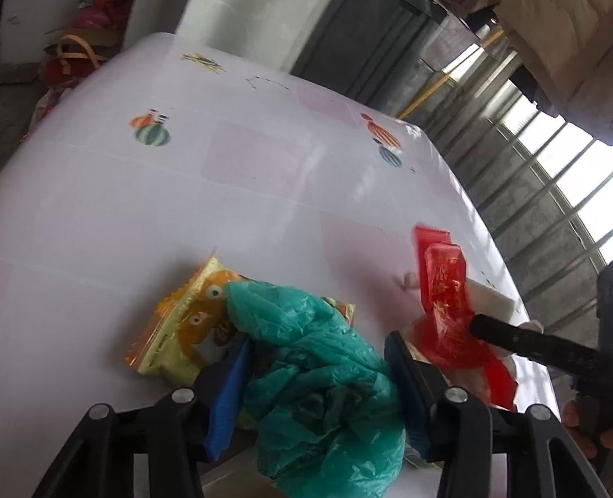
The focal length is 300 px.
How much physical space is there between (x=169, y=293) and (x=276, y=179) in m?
0.136

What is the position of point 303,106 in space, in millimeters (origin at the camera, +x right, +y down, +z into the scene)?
(-6, -191, 370)

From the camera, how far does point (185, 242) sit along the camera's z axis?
168 mm

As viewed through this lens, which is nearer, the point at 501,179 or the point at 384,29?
the point at 384,29

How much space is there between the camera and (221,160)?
0.227m

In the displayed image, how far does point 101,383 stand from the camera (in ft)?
0.329

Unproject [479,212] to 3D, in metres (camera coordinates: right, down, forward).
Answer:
(0.800, -0.181, 1.229)

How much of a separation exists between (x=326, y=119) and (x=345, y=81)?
0.543 metres

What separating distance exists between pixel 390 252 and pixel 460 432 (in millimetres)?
204

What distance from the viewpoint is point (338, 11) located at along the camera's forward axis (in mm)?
613

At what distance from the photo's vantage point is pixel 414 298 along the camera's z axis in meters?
0.231

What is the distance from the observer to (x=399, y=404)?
0.087 metres

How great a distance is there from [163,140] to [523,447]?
0.274 metres

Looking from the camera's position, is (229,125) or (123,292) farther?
(229,125)

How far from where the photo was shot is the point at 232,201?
20.4 cm

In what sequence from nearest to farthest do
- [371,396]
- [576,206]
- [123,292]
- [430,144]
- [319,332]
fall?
[371,396]
[319,332]
[123,292]
[430,144]
[576,206]

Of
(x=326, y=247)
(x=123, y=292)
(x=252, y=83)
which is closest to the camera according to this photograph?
(x=123, y=292)

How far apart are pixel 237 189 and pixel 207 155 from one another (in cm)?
4.2

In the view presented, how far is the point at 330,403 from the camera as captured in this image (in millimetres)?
86

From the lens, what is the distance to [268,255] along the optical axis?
19.1 centimetres

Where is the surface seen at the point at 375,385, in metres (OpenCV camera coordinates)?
(0.022, 0.044, 0.088)

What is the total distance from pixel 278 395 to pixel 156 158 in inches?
7.32

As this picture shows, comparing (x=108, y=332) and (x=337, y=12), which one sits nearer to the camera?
(x=108, y=332)
